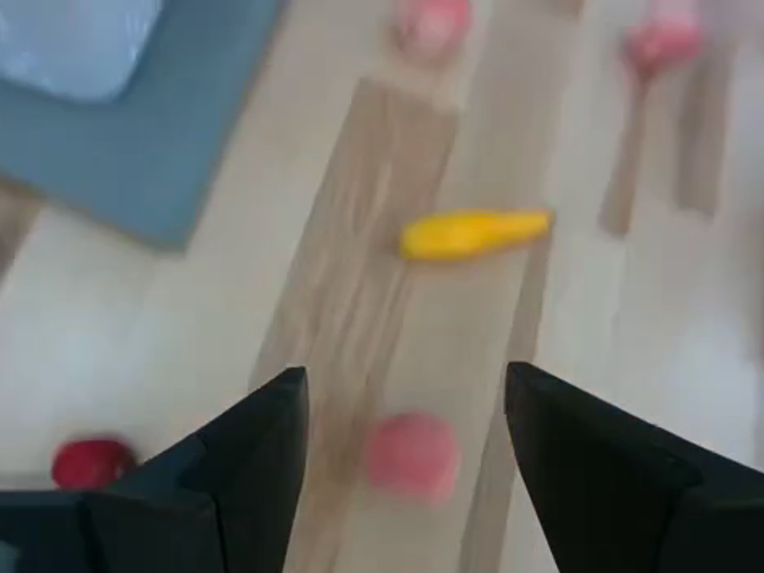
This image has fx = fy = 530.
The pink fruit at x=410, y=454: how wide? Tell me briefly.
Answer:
The pink fruit at x=410, y=454: about 34 millimeters.
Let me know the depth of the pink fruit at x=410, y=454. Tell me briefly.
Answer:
It's roughly 174 millimeters from the lens.
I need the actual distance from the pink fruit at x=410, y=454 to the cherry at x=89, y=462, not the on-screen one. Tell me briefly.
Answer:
100 millimeters
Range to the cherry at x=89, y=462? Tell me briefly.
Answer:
It's roughly 157 millimeters from the lens.
